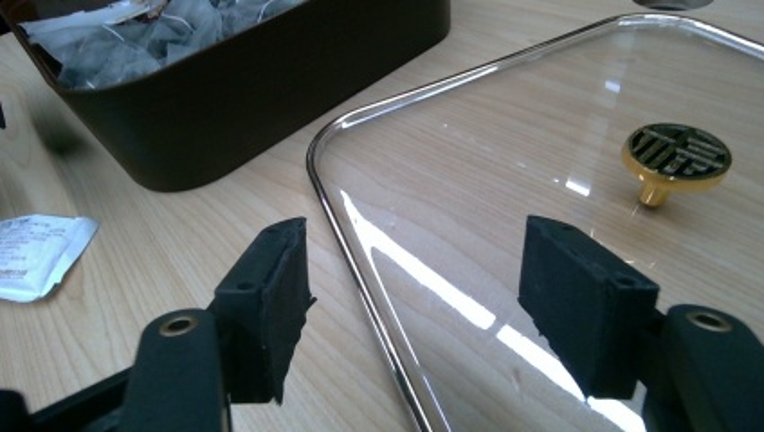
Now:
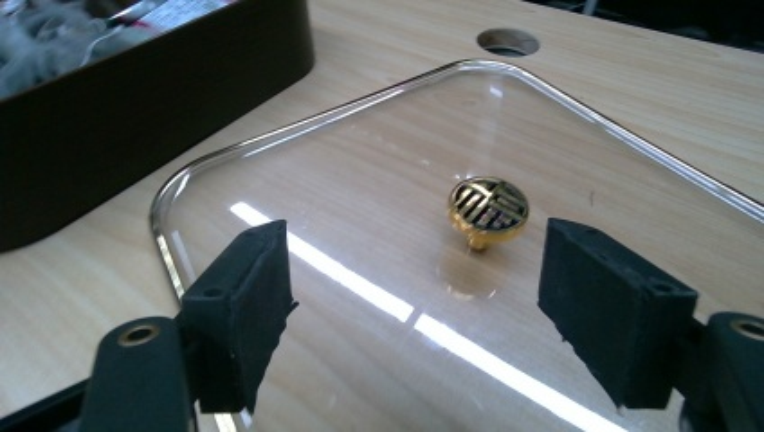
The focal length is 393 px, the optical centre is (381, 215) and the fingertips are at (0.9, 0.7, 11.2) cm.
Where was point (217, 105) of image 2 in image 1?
[361, 65]
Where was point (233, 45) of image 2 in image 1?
[381, 6]
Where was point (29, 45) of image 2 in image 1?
[213, 12]
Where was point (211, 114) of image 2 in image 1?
[356, 73]
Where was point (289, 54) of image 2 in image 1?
[429, 17]
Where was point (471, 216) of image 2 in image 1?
[654, 162]
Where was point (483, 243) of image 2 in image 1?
[660, 199]
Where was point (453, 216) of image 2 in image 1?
[630, 163]
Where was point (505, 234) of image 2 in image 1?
[700, 182]
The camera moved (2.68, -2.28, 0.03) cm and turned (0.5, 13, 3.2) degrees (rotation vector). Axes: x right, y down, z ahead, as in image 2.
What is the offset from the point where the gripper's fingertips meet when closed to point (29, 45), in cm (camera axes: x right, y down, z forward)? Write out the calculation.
In image 1: (213, 12)
Lens distortion: small
Without the rotation = (213, 12) rotated by (-0.5, -13, -3.2) degrees = (82, 2)
Disparity in x = 82 - 29 = 53 px
Pixels from centre = 82 - 381 = -299 px
Depth = (focal length * move right - pixels from centre * move ahead) / disparity = (393 * 2.68 - (-299) * 0.03) / 53 = (1053.24 - (-8.97)) / 53 = 1062.21 / 53 = 20.0 cm
Right of the camera = (x - centre x) * depth / focal length = (29 - 381) * 20.0 / 393 = -17.9 cm
Down from the camera = (y - centre y) * depth / focal length = (45 - 215) * 20.0 / 393 = -8.7 cm
From the fingertips = (right, down, depth) - fingertips = (-17.9, -8.7, 20.0) - (0.9, 0.7, 11.2) = (-18.8, -9.4, 8.8) cm
Between the fingers? no
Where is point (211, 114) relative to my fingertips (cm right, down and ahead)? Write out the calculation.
In image 1: (356, 73)
Lens distortion: small
Without the rotation = (356, 73) rotated by (-0.5, -13, -3.2) degrees = (256, 75)
Disparity in x = 256 - 211 = 45 px
Pixels from centre = 256 - 381 = -125 px
Depth = (focal length * move right - pixels from centre * move ahead) / disparity = (393 * 2.68 - (-125) * 0.03) / 45 = (1053.24 - (-3.75)) / 45 = 1056.99 / 45 = 23.5 cm
Right of the camera = (x - centre x) * depth / focal length = (211 - 381) * 23.5 / 393 = -10.2 cm
Down from the camera = (y - centre y) * depth / focal length = (114 - 215) * 23.5 / 393 = -6.0 cm
From the fingertips = (right, down, depth) - fingertips = (-10.2, -6.0, 23.5) - (0.9, 0.7, 11.2) = (-11.1, -6.7, 12.3) cm
Between the fingers? no
